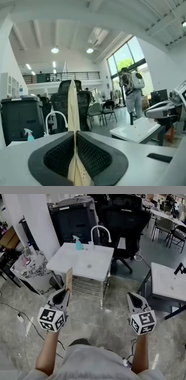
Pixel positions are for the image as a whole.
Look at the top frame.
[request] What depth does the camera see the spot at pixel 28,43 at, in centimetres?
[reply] The spot at pixel 28,43 sits about 381.7 cm away.
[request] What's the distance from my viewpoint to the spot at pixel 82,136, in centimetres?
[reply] Around 9.5 cm.
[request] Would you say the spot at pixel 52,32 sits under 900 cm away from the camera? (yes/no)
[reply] yes
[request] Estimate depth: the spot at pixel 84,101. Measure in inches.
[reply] It's roughly 40.9 in from the lens.
